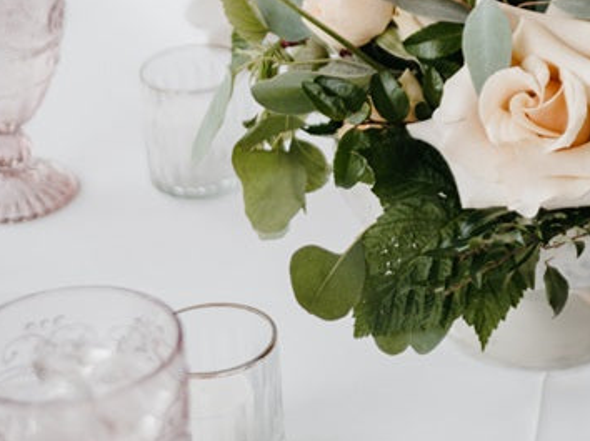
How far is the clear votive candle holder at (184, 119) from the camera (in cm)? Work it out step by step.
Edges: (185, 44), (194, 200)
Actual size ≈ 9.0 cm
Apparent size = √((194 - 185)² + (200 - 44)²) = 156 px
Focal length ≈ 2030 px
Depth = focal length × actual size / apparent size = 2030 × 9.0 / 156 = 117.1 cm
